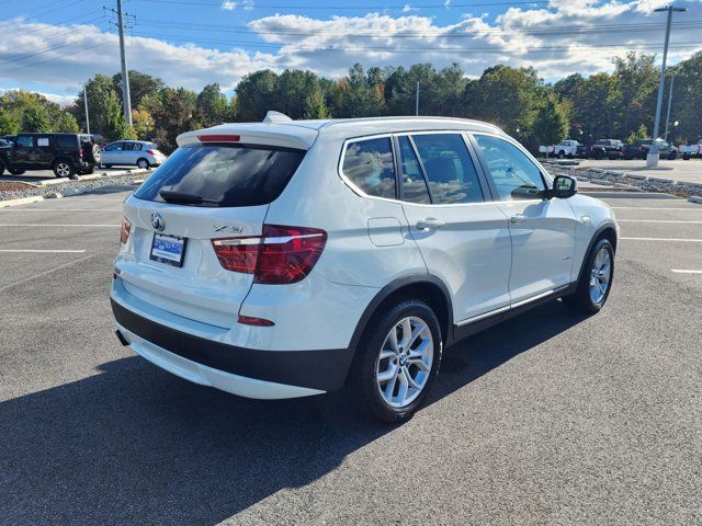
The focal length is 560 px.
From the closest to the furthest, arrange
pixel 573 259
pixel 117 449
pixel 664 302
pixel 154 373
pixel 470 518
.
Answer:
pixel 470 518
pixel 117 449
pixel 154 373
pixel 573 259
pixel 664 302

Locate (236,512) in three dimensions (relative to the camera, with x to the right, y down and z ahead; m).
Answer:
(-0.56, 1.21, 2.71)

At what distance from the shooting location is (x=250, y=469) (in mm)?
3062

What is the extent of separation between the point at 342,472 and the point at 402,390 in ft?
2.41

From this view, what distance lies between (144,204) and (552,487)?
113 inches

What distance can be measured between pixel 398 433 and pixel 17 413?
2.47m

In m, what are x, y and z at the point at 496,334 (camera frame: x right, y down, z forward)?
(1.36, 0.67, 5.21)

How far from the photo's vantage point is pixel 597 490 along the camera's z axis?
288 centimetres

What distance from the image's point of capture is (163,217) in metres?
3.28

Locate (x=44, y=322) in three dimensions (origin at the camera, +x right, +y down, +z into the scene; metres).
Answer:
(-2.96, 0.58, 5.41)

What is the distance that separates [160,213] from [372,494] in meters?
1.98

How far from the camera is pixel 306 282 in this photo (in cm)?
290

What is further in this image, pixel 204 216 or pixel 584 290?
pixel 584 290

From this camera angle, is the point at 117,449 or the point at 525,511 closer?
the point at 525,511

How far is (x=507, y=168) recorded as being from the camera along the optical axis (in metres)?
4.52

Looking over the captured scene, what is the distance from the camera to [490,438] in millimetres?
3383

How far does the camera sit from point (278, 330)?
9.44 feet

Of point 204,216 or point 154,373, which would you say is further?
point 154,373

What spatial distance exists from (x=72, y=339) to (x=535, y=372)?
3.96 meters

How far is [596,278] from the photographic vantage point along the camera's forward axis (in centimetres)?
573

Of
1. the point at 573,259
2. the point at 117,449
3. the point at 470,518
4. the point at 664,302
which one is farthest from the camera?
the point at 664,302

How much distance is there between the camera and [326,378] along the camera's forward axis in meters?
3.08

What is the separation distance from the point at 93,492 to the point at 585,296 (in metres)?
4.58
